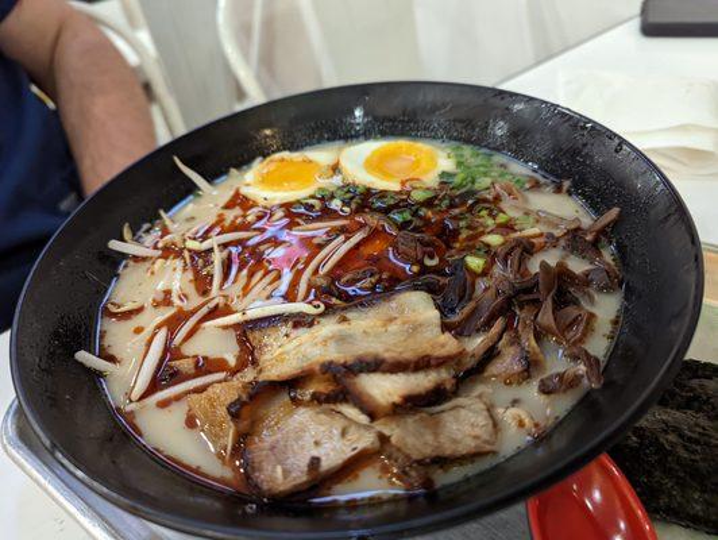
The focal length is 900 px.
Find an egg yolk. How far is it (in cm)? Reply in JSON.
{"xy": [401, 161], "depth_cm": 41.9}
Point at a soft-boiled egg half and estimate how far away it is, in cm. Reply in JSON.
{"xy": [394, 164], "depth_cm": 41.9}
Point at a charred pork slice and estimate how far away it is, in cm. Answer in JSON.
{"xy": [358, 340], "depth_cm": 30.7}
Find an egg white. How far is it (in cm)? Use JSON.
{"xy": [373, 181], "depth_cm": 41.1}
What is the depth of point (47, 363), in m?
0.323
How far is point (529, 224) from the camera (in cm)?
37.0
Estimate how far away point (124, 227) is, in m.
0.388
